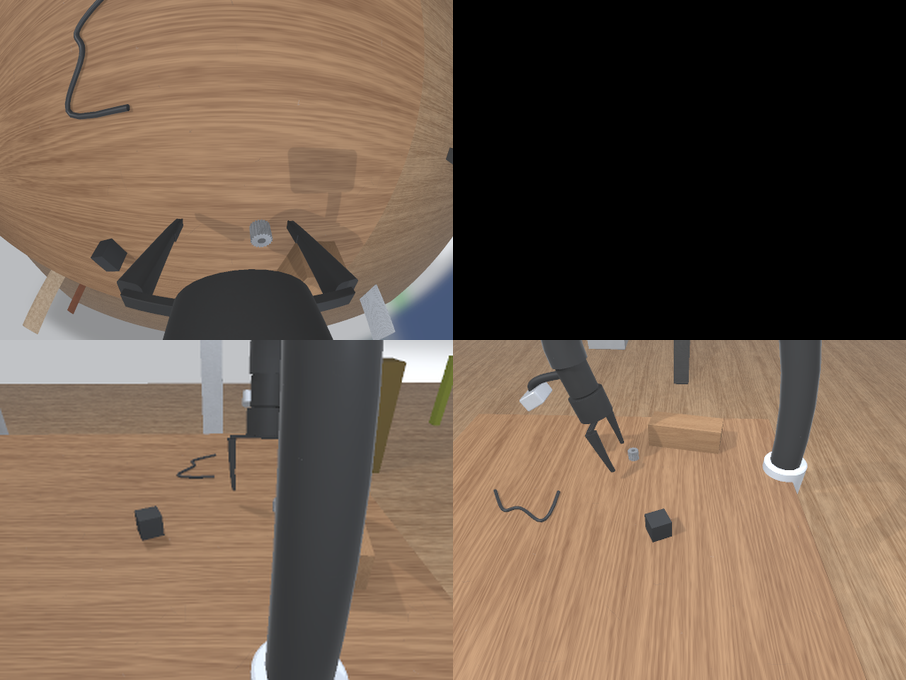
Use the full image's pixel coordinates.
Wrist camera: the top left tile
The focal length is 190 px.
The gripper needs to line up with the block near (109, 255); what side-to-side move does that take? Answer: It comes to 17.5 centimetres left.
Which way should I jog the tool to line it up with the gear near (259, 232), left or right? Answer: It's right for the gear near (259, 232).
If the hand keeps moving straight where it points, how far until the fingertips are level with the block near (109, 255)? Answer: 2.7 centimetres forward.
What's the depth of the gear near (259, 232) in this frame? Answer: That's 17.7 centimetres.
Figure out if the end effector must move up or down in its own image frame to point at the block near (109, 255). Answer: Shift down, then it points at the block near (109, 255).
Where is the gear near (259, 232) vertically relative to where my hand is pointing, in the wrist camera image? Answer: 1.4 centimetres down relative to the gripper axis.
